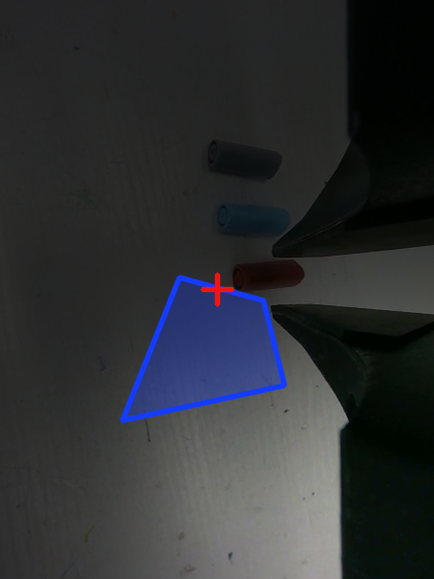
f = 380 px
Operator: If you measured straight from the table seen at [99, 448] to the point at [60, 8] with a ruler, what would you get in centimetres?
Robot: 16.3 cm
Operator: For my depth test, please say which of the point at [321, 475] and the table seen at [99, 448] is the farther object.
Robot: the point at [321, 475]
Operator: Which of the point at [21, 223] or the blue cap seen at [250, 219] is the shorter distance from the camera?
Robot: the point at [21, 223]
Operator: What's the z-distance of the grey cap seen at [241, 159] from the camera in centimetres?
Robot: 15.6 cm
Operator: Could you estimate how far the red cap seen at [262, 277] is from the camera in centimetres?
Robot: 16.2 cm
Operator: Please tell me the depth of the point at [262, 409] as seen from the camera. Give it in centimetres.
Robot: 17.2 cm
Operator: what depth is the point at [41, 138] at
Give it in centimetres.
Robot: 13.1 cm
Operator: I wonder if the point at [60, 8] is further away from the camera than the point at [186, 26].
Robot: no
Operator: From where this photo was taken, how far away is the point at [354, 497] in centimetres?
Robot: 3.4 cm
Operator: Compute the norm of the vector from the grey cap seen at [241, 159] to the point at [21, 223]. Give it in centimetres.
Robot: 8.8 cm
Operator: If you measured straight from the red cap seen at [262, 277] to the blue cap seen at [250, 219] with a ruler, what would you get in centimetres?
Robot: 2.5 cm
